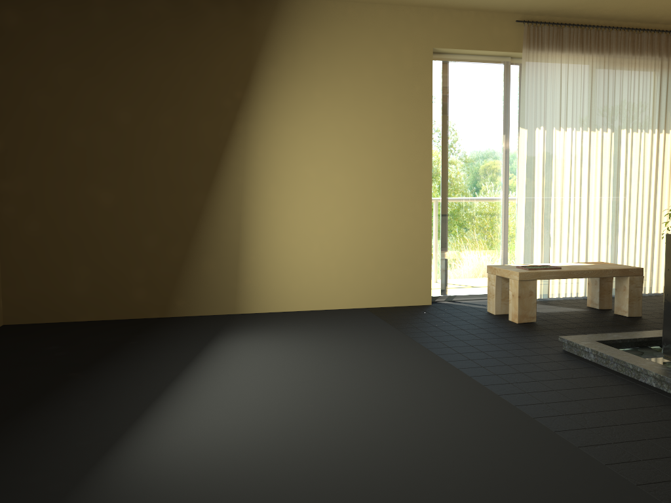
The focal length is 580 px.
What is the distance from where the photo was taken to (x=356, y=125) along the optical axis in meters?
5.07

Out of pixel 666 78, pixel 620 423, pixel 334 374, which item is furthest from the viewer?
pixel 666 78

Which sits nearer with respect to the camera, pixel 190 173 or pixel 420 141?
pixel 190 173

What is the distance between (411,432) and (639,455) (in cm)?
85

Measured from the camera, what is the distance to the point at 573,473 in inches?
79.4

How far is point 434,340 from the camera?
13.0 feet

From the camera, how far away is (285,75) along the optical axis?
4.90m

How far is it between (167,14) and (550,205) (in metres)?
3.78

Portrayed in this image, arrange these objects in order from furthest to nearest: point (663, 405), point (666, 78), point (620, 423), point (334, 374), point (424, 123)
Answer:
point (666, 78)
point (424, 123)
point (334, 374)
point (663, 405)
point (620, 423)

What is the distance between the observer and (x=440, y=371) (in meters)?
3.23

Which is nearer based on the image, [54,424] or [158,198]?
[54,424]

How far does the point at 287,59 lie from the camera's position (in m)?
4.90

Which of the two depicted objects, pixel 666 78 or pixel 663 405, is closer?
pixel 663 405

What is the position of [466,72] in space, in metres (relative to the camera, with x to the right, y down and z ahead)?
(1.22, -1.60, 5.44)

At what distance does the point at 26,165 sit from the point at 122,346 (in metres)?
1.76

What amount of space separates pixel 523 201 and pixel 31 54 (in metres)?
4.33

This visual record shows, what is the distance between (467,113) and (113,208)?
10.7 ft

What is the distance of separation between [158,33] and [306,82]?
1.25 m

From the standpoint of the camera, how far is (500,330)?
425cm

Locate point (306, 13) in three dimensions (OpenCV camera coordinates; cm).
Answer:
(-24, -194, 491)

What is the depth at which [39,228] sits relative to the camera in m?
4.57

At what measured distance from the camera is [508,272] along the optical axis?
4599 mm

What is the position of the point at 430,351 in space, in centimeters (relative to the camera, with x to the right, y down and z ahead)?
(60, 69, 367)
